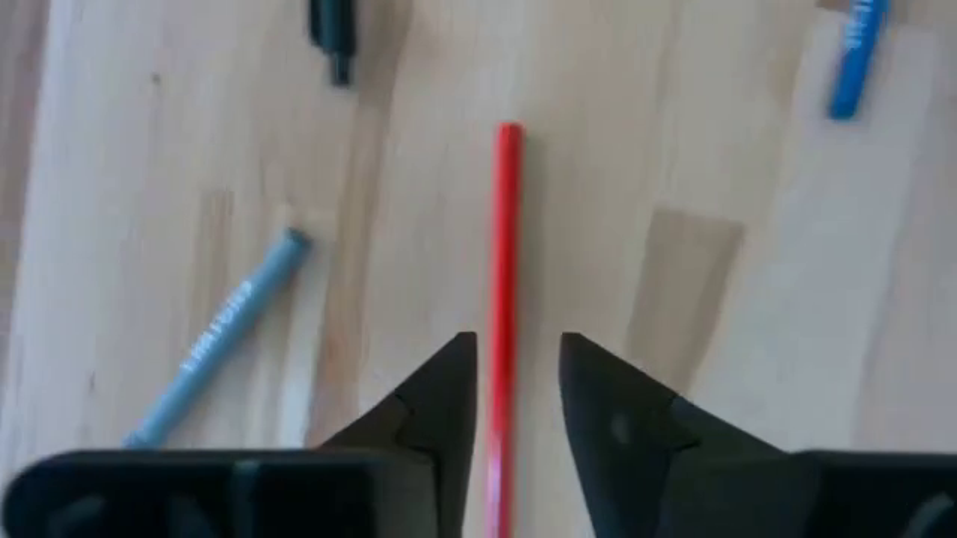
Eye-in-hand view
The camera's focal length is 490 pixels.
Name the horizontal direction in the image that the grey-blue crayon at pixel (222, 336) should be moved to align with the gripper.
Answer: right
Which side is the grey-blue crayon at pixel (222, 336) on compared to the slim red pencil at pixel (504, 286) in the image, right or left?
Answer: left
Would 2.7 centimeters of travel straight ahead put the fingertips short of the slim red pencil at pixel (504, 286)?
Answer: yes
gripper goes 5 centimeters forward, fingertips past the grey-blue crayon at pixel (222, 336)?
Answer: yes
